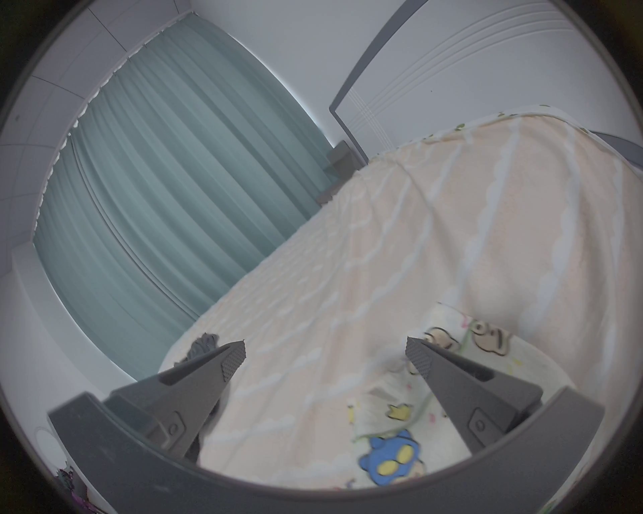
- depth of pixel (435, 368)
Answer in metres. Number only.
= 0.062
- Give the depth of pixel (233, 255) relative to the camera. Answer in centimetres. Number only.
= 119.8
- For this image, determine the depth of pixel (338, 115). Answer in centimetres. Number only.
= 80.4
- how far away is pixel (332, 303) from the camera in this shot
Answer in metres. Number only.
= 0.274
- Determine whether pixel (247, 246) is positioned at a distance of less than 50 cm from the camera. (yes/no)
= no
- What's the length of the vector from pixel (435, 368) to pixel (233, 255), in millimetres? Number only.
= 1336
